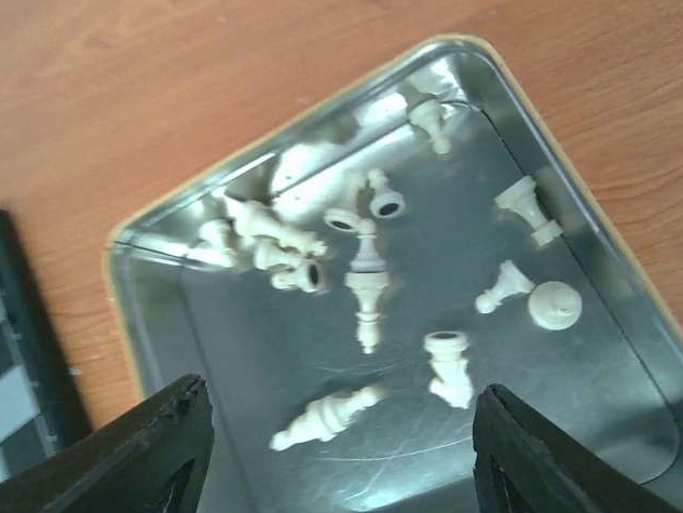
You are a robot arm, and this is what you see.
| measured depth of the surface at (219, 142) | 245 millimeters |
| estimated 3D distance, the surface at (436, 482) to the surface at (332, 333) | 78 millimeters |
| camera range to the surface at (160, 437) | 72 millimeters |
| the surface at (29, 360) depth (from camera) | 239 millimeters |
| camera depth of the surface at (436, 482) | 181 millimeters |
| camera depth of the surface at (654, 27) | 187 millimeters |
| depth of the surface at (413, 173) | 203 millimeters |
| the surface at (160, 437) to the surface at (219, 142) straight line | 203 millimeters |
